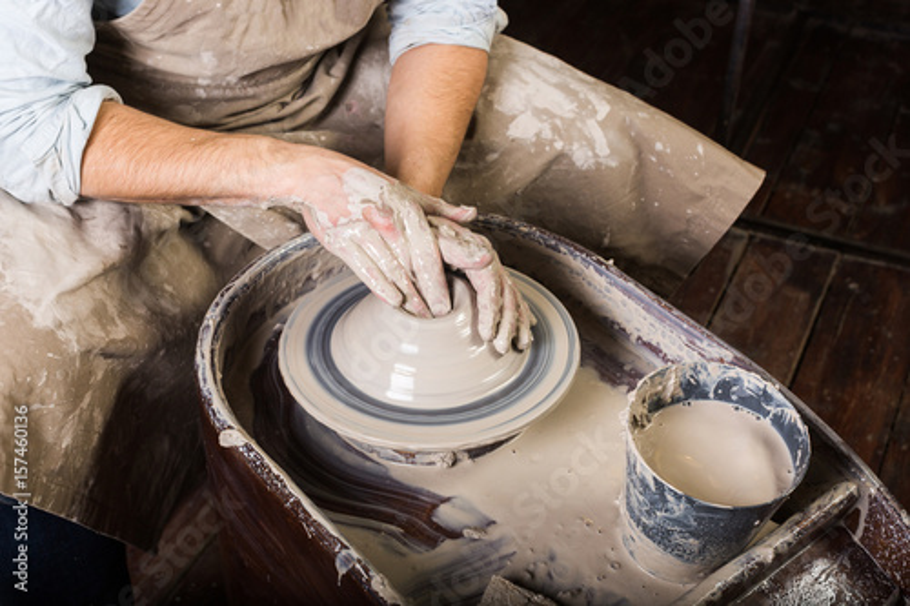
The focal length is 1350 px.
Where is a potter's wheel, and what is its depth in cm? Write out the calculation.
Position in the image: (421, 370)
Endpoints: (279, 363), (570, 377)
Size in pixels = sqrt((570 - 279)**2 + (377 - 363)**2) = 291 px
True size ~ 29.4 cm
Distance = focal length * true size / size in pixels = 1350 * 29.4 / 291 = 136.4 cm
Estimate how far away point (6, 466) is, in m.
1.356
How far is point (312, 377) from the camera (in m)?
1.378
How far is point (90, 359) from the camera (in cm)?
142.3
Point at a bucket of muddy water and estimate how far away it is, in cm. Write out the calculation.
Position in the image: (705, 466)
Endpoints: (659, 575), (745, 370)
Size in pixels = sqrt((745 - 659)**2 + (575 - 370)**2) = 222 px
True size ~ 21.2 cm
Distance = focal length * true size / size in pixels = 1350 * 21.2 / 222 = 128.9 cm
